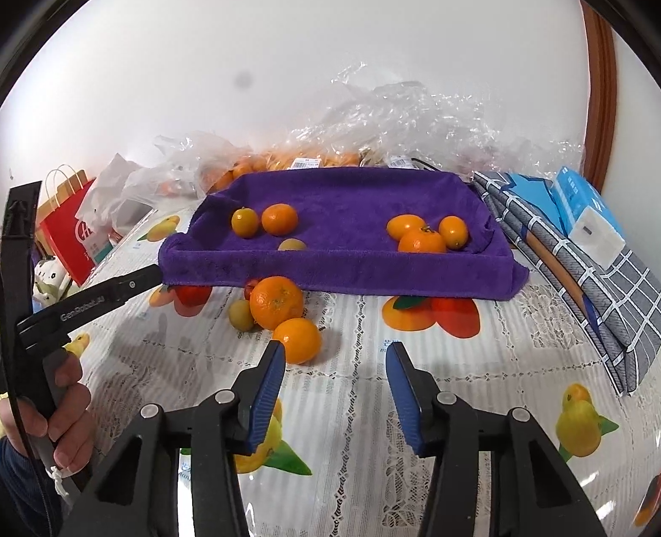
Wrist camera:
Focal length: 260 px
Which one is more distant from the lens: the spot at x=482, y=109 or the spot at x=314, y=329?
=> The spot at x=482, y=109 is further.
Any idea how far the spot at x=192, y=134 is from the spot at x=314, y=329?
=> About 366 mm apart.
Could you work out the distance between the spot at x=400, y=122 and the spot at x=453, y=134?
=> About 99 mm, straight-line.
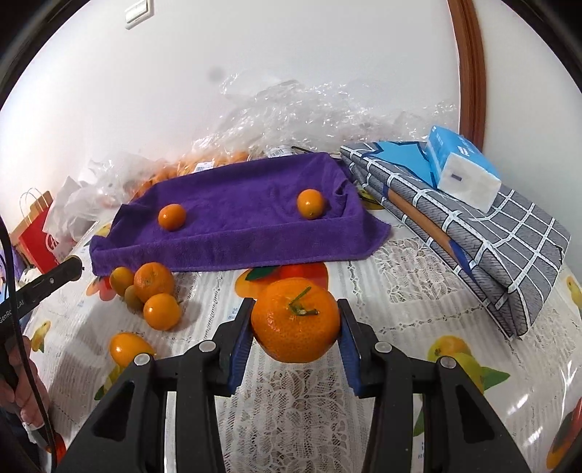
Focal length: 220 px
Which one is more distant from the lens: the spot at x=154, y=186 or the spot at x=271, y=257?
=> The spot at x=154, y=186 is further.
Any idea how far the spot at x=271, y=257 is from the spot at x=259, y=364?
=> About 97 mm apart.
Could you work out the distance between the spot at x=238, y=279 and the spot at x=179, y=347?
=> About 83 mm, straight-line.
